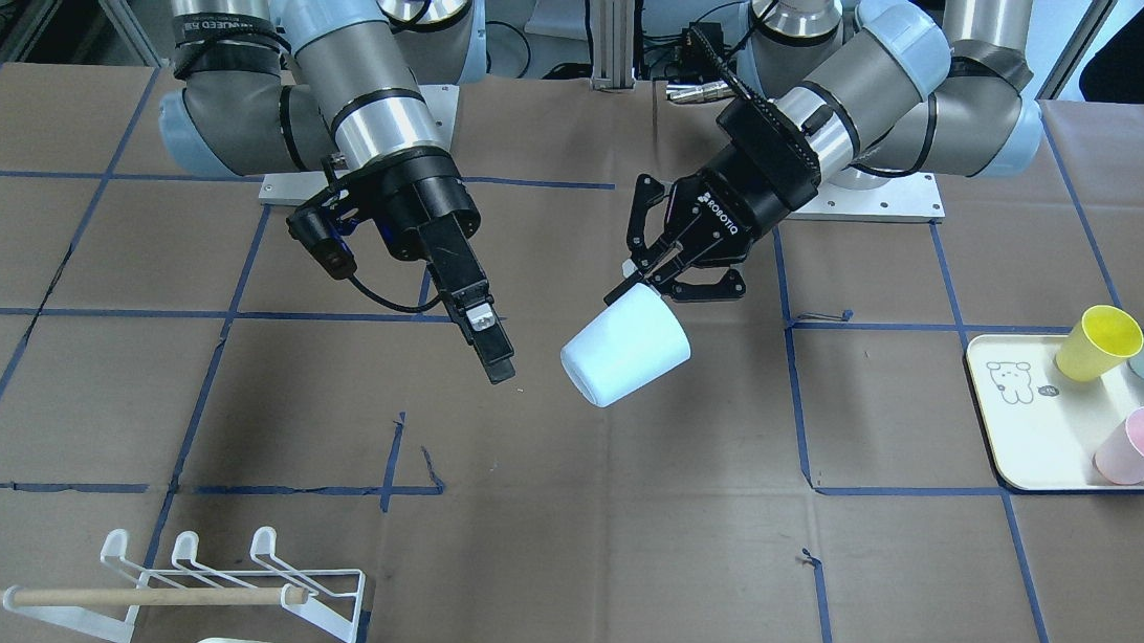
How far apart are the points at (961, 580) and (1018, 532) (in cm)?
9.8
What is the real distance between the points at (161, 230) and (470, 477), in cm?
58.7
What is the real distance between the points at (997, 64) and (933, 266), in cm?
42.5
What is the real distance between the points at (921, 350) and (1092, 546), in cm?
30.9
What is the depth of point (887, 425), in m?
0.915
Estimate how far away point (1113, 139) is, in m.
1.214
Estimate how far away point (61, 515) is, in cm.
80.8
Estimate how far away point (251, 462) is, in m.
0.855
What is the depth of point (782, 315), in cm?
99.0
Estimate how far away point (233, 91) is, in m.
0.620
